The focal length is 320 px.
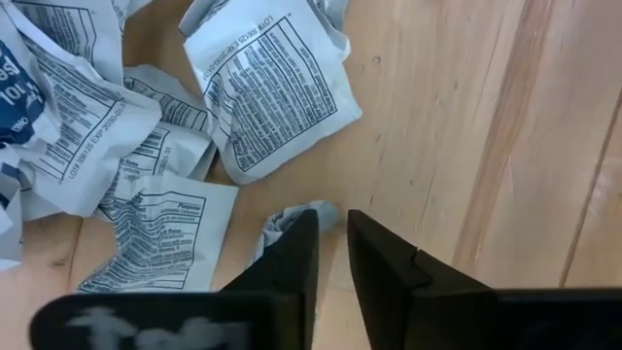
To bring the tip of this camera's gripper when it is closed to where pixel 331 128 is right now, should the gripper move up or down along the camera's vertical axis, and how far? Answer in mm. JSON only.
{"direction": "up", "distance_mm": 34}

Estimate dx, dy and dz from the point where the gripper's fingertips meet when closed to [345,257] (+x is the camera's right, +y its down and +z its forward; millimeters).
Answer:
(2, 11, 5)

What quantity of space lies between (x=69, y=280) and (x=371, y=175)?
0.365ft

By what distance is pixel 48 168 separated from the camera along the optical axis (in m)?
0.085

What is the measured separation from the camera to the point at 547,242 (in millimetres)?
118

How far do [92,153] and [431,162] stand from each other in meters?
0.105

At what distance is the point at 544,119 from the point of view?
0.112 m

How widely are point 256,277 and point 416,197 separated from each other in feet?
0.232

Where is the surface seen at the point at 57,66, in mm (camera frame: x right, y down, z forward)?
(-65, -28, 81)

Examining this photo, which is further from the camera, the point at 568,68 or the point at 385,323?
the point at 568,68

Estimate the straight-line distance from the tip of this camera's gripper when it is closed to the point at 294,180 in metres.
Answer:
0.023

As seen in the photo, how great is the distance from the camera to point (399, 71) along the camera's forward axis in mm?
107

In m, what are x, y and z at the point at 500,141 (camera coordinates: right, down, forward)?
(0.068, -0.012, 0.112)

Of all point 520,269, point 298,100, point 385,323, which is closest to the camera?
point 385,323

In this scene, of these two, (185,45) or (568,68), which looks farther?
(568,68)

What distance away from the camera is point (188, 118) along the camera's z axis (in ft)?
0.331

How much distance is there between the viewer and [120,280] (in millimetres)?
95

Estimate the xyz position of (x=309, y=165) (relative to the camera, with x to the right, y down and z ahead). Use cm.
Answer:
(0.0, -0.3, 10.9)

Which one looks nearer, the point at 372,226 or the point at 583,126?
the point at 372,226

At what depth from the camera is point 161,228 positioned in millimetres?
95

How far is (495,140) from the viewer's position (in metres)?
0.112

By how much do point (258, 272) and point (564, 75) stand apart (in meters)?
0.123

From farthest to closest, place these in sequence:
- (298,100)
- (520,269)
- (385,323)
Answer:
(520,269) → (298,100) → (385,323)

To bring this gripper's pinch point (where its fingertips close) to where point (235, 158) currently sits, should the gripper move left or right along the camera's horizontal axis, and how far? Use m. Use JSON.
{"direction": "left", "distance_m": 0.034}

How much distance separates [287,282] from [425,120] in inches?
3.02

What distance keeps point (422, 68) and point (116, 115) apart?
0.313 ft

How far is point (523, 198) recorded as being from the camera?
4.54 inches
